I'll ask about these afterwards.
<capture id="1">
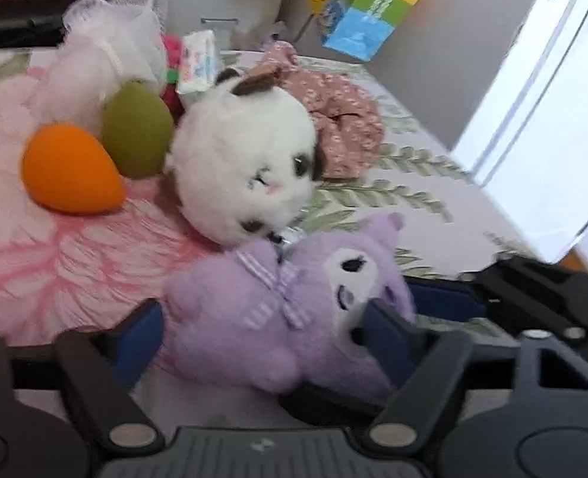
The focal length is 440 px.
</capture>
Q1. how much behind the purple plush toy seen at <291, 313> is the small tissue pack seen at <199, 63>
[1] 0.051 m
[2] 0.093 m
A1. 2

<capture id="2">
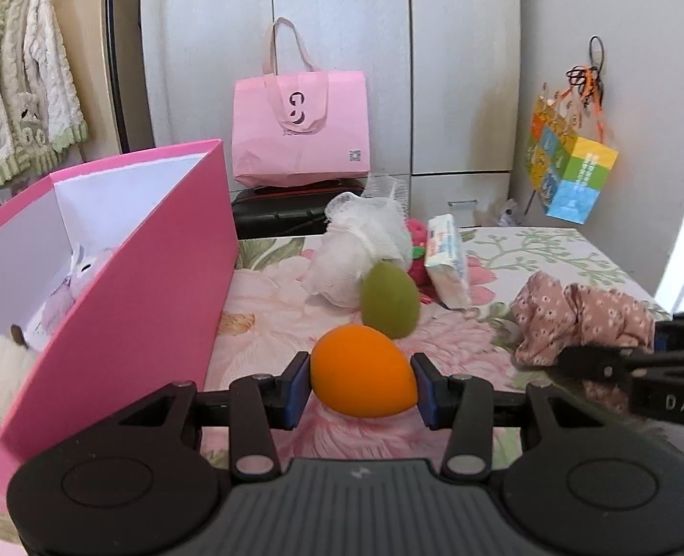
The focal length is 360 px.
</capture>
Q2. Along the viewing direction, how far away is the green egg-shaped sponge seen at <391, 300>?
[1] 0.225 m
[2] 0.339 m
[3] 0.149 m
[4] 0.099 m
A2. 1

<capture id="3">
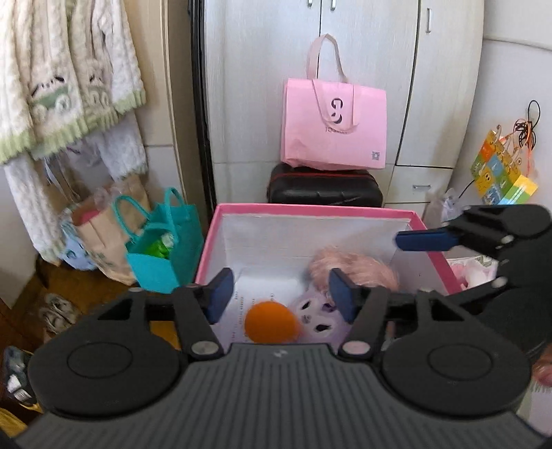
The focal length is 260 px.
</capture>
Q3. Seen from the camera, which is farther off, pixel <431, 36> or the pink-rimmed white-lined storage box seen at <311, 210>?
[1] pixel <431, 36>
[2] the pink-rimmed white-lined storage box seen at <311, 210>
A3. 1

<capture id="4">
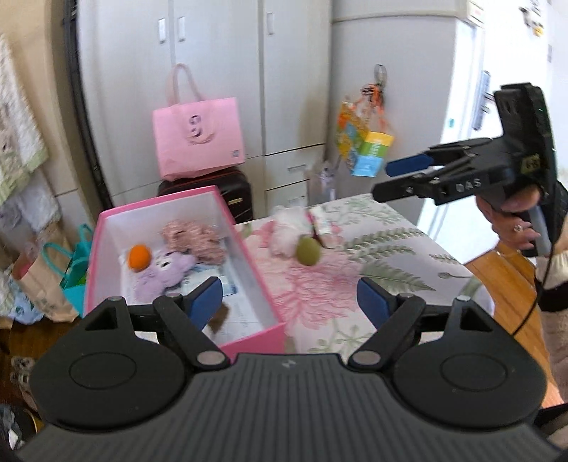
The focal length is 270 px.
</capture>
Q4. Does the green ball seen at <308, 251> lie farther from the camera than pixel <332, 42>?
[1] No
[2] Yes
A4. 1

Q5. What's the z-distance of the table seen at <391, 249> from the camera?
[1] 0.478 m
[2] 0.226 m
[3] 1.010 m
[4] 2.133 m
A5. 1

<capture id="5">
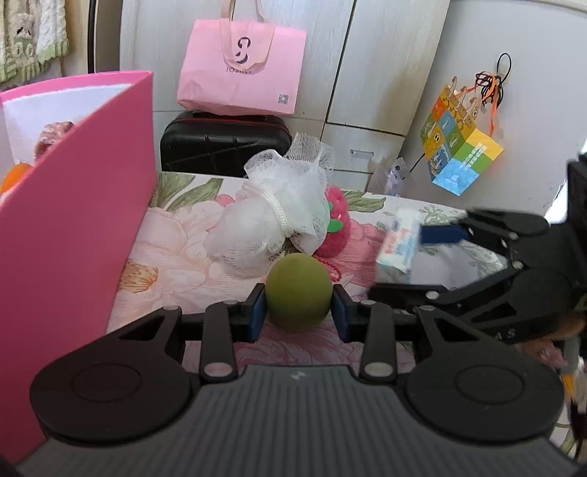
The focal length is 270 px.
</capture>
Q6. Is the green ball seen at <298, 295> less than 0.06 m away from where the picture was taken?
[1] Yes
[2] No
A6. 2

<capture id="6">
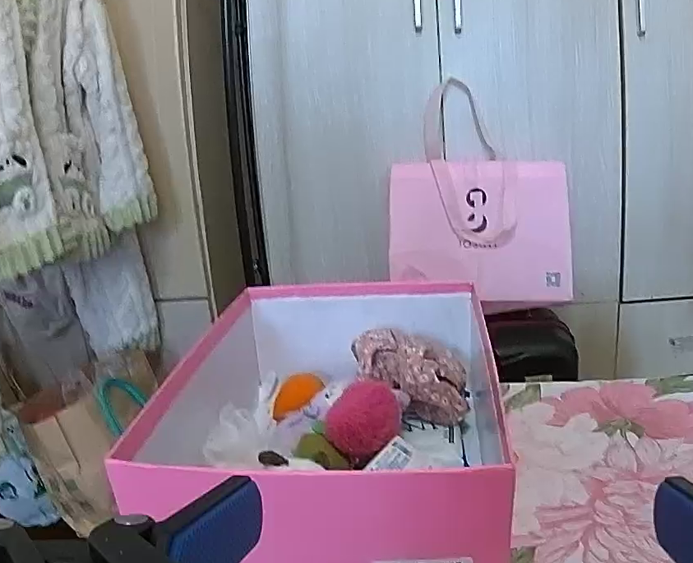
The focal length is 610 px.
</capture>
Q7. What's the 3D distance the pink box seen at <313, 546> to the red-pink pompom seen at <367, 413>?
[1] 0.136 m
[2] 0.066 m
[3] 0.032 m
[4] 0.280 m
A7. 1

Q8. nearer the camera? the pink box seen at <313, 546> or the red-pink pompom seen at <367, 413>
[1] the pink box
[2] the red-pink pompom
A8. 1

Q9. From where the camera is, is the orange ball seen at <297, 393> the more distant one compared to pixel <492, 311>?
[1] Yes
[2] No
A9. 2

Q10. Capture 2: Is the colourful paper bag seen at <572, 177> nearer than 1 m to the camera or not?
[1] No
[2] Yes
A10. 2

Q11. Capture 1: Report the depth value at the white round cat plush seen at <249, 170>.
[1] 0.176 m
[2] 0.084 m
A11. 1

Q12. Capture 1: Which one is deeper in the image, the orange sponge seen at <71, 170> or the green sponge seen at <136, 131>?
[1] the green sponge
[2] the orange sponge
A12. 1

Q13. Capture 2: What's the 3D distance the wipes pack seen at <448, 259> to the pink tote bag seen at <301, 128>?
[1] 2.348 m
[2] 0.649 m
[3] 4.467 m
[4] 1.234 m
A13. 2

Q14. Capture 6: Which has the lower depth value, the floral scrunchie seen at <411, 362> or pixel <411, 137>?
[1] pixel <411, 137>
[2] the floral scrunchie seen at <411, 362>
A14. 2

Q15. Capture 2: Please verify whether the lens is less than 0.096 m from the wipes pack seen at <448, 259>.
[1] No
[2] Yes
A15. 1

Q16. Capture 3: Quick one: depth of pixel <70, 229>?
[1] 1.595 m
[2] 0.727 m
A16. 2

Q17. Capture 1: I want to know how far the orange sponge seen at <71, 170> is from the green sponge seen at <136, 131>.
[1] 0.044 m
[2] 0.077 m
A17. 1

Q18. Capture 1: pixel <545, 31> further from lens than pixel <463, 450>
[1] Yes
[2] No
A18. 1

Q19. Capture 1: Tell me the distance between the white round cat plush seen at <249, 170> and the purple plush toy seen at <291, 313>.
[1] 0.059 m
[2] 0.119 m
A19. 1

